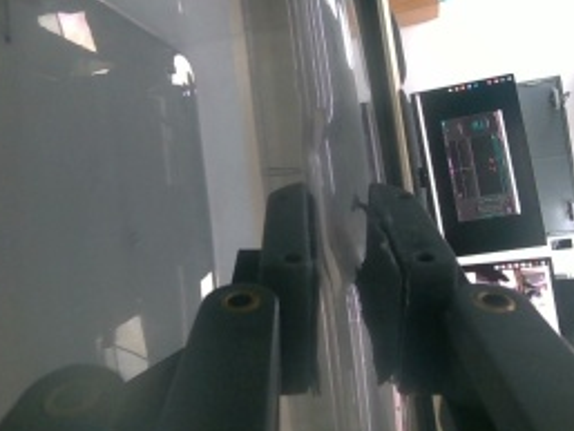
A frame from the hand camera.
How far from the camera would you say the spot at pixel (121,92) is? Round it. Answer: 0.23 m
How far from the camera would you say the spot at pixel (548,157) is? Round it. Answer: 3.82 m
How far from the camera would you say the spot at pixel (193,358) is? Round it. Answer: 0.06 m
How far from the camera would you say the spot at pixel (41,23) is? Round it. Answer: 0.19 m
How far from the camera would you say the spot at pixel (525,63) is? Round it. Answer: 3.76 m
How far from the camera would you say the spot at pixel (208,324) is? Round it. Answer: 0.07 m
